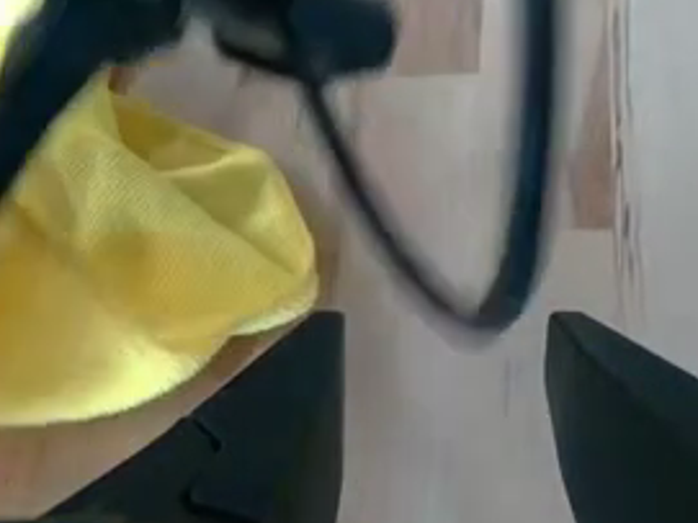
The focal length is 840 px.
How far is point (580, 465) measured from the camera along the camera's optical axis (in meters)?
0.093

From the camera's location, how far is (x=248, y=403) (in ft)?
0.256

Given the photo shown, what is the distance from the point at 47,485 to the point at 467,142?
0.528ft

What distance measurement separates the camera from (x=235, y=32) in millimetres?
177

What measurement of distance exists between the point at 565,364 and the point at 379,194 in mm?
172

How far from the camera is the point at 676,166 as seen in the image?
0.248 meters

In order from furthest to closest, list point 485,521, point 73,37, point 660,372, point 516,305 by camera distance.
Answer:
point 516,305, point 485,521, point 73,37, point 660,372

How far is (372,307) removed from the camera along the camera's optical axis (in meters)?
0.245

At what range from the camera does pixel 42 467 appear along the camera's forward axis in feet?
0.788

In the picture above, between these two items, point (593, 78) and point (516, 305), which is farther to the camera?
point (593, 78)

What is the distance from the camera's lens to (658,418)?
0.074 meters

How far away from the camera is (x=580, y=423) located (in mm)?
92

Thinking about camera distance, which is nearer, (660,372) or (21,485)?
(660,372)

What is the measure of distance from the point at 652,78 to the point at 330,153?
0.109 m

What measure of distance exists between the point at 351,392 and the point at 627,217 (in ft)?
0.313

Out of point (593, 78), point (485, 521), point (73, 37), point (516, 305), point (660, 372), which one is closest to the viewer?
point (660, 372)

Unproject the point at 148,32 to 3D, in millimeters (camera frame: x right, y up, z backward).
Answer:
(-43, 50, -179)

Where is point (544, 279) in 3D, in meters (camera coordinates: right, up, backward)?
(0.056, -0.005, -0.238)

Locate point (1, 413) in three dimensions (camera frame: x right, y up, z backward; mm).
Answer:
(-92, -40, -228)

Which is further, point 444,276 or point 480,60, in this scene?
point 480,60

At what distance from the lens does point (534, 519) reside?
20.5 cm

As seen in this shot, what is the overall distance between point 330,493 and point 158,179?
172mm

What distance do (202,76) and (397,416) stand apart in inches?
6.09
